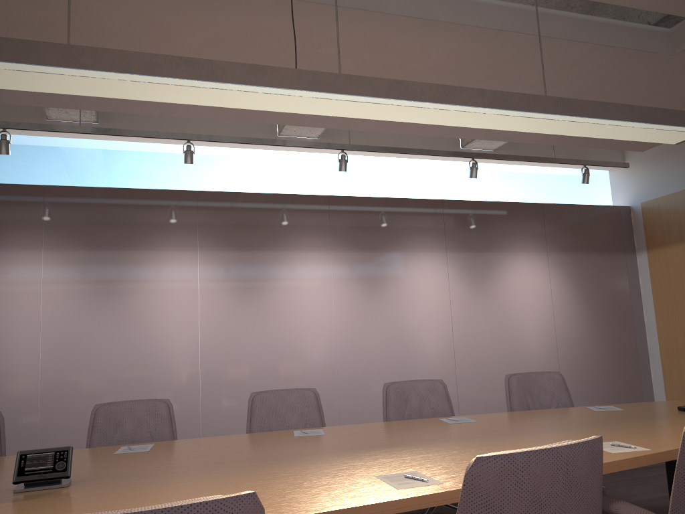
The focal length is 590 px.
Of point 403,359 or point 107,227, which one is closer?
point 107,227

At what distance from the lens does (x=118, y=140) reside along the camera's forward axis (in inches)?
268

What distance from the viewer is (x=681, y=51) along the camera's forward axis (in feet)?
13.3

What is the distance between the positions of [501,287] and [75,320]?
5.13 m

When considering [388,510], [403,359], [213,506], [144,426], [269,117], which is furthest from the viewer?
[403,359]

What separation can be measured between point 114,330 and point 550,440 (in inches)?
189

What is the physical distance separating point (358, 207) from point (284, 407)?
12.3 feet

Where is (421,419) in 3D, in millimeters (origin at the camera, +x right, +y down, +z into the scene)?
(490, 1007, 3669)

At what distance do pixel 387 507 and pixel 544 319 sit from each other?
21.8 ft

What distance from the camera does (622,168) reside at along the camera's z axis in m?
8.88

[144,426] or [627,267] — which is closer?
[144,426]

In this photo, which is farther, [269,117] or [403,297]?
[403,297]

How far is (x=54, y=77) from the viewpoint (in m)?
2.49

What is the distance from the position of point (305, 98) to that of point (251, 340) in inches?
167

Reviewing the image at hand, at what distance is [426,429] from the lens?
327 centimetres

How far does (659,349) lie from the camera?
8231mm

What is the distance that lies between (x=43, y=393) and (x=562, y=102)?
539cm

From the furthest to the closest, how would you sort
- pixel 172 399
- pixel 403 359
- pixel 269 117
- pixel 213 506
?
pixel 403 359 → pixel 172 399 → pixel 269 117 → pixel 213 506

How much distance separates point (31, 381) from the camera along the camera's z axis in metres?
5.86

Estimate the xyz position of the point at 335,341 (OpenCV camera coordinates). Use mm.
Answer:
(-82, 991, 6945)

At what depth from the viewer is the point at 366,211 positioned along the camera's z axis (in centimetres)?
734

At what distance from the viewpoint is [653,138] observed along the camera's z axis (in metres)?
3.68

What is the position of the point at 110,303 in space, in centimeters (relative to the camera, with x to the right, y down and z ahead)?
(-243, 49, 621)
